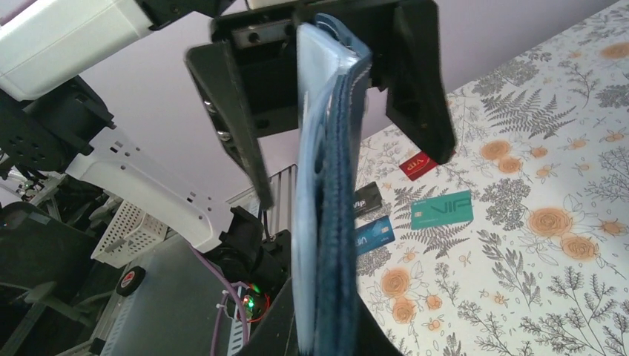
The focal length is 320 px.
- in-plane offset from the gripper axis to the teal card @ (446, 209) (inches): right: 7.0, down: 6.3
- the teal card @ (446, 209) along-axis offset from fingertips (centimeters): 32.6
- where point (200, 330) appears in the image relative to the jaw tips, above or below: below
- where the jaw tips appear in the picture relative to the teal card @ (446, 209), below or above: below
